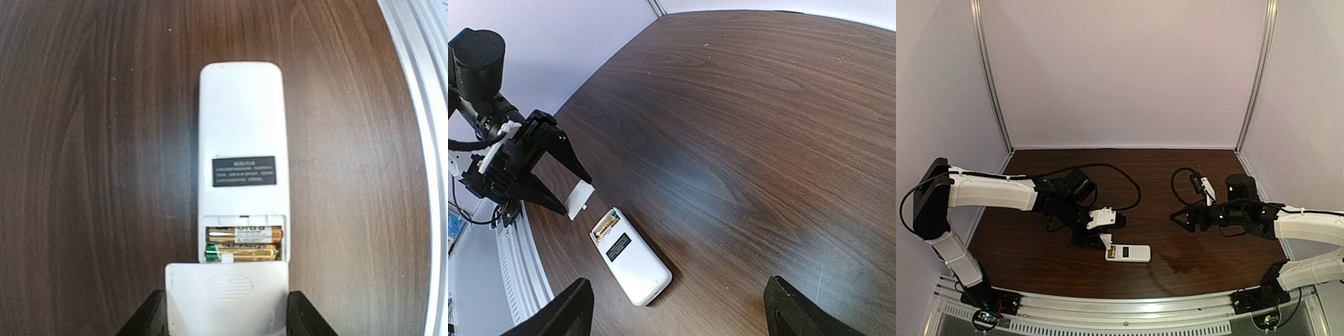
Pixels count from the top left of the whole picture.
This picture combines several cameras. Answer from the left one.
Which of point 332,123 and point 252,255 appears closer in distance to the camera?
point 252,255

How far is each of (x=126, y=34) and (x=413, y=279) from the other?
0.997ft

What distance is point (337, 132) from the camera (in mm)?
167

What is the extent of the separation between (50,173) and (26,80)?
0.352 ft

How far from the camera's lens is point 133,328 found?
0.063m

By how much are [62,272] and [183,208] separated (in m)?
0.113

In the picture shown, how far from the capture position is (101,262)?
0.162m

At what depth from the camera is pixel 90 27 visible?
0.195 meters

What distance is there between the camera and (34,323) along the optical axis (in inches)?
6.11

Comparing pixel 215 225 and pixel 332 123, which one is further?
pixel 332 123

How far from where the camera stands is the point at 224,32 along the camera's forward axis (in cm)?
18.4

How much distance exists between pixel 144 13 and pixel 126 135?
0.377ft

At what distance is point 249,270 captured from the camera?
0.299 feet

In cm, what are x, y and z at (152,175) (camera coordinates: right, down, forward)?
(-4.8, 0.5, 16.9)

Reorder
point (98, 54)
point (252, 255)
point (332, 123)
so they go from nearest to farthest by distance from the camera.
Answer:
point (252, 255) < point (332, 123) < point (98, 54)

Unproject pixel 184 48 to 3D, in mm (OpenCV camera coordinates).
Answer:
(-30, -92, 184)

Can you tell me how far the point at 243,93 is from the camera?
6.12 inches
